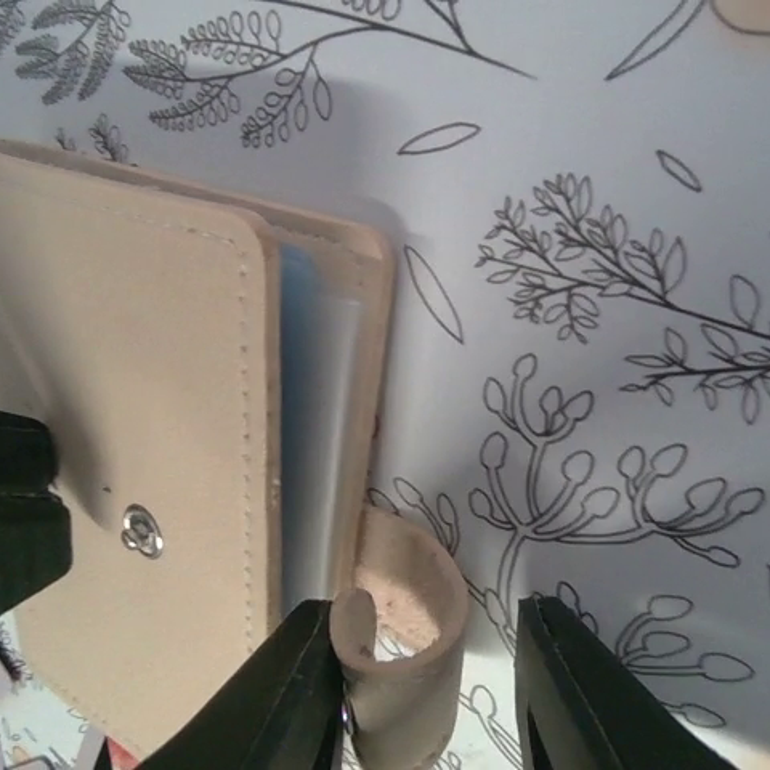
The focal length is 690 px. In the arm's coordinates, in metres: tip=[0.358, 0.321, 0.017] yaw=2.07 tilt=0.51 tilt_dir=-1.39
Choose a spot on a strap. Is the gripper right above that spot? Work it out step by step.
Strap: pixel (406, 594)
Where the gripper would land: (440, 636)
Offset right in the image ≈ -0.009 m
Offset up in the image ≈ 0.000 m
Image right, in the arm's axes = (cos(yaw), sin(yaw)) = (cos(2.07), sin(2.07)) = (-0.479, 0.878)
Image up, in the arm's axes = (-sin(yaw), cos(yaw)) = (-0.878, -0.479)
Move = offset right · image right + offset up · image up = -0.009 · (-0.479, 0.878) + 0.000 · (-0.878, -0.479) = (0.004, -0.008) m
Target = tip + move = (0.358, 0.321) + (0.004, -0.008) = (0.362, 0.313) m
Distance to move = √(0.004² + (-0.008)²) = 0.009 m
Lined up (within 0.02 m)? 0.009 < 0.02, so yes
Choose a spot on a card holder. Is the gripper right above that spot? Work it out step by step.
Card holder: pixel (180, 300)
Where the gripper would land: (440, 636)
Offset right in the image ≈ -0.028 m
Offset up in the image ≈ 0.047 m
Image right, in the arm's axes = (cos(yaw), sin(yaw)) = (cos(2.07), sin(2.07)) = (-0.479, 0.878)
Image up, in the arm's axes = (-sin(yaw), cos(yaw)) = (-0.878, -0.479)
Move = offset right · image right + offset up · image up = -0.028 · (-0.479, 0.878) + 0.047 · (-0.878, -0.479) = (-0.028, -0.047) m
Target = tip + move = (0.358, 0.321) + (-0.028, -0.047) = (0.330, 0.274) m
Distance to move = √((-0.028)² + (-0.047)²) = 0.055 m
Lined up (within 0.02 m)? 0.055 ≥ 0.02, so no
